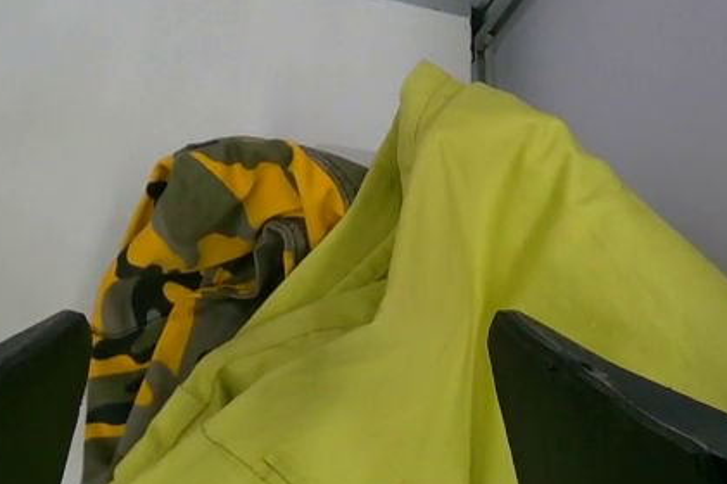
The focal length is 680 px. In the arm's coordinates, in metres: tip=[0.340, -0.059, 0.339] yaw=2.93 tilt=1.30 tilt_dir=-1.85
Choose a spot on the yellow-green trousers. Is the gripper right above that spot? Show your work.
Yellow-green trousers: at (427, 386)
Spot straight below the gripper: (224, 412)
Gap right in the picture ≈ 0.088 m
Gap up in the picture ≈ 0.017 m
Picture right, in the arm's axes = (cos(yaw), sin(yaw)) = (cos(2.93), sin(2.93)) = (-0.978, 0.210)
Picture up, in the arm's axes = (-sin(yaw), cos(yaw)) = (-0.210, -0.978)
Move = gap right · picture right + gap up · picture up = 0.088 · (-0.978, 0.210) + 0.017 · (-0.210, -0.978) = (-0.090, 0.002) m
Goal = tip + move = (0.340, -0.059) + (-0.090, 0.002) = (0.250, -0.057) m
Length of the move = √((-0.090)² + 0.002²) = 0.090 m
Lined up (within 0.02 m)? 0.090 ≥ 0.02, so no
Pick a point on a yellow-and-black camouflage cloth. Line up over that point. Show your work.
Yellow-and-black camouflage cloth: at (192, 239)
Spot straight below the gripper: (224, 412)
Gap right in the picture ≈ -0.014 m
Gap up in the picture ≈ 0.088 m
Picture right, in the arm's axes = (cos(yaw), sin(yaw)) = (cos(2.93), sin(2.93)) = (-0.978, 0.210)
Picture up, in the arm's axes = (-sin(yaw), cos(yaw)) = (-0.210, -0.978)
Move = gap right · picture right + gap up · picture up = -0.014 · (-0.978, 0.210) + 0.088 · (-0.210, -0.978) = (-0.005, -0.089) m
Goal = tip + move = (0.340, -0.059) + (-0.005, -0.089) = (0.335, -0.148) m
Length of the move = √((-0.005)² + (-0.089)²) = 0.089 m
Lined up before moving (within 0.02 m)? 0.089 ≥ 0.02, so no
